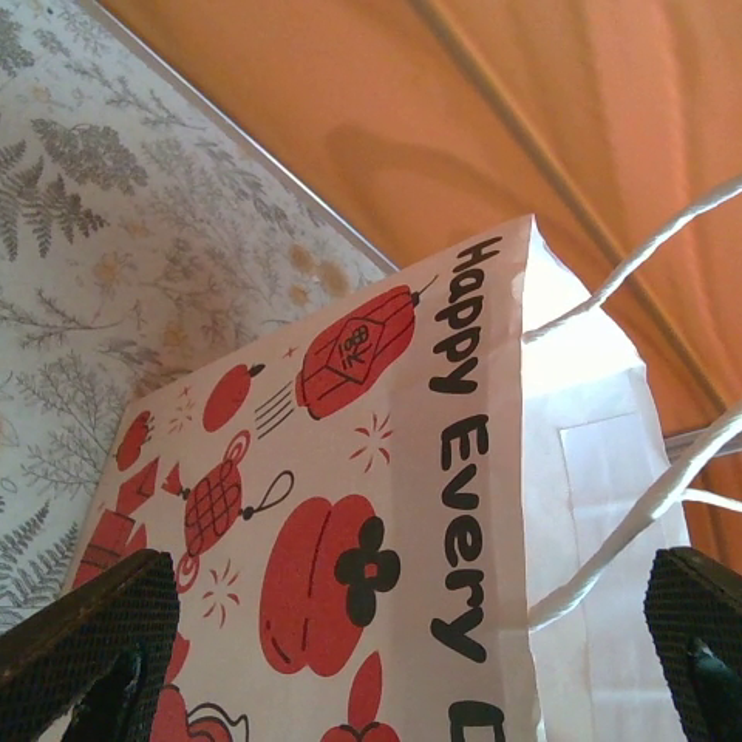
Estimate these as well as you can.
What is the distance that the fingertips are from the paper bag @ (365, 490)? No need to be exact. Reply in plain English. 93 millimeters, roughly.
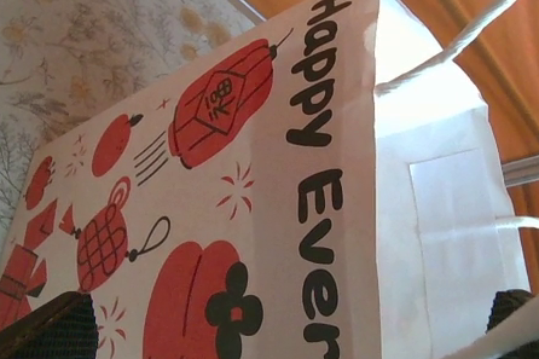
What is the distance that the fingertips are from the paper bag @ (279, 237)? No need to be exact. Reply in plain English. 43 millimeters, roughly.
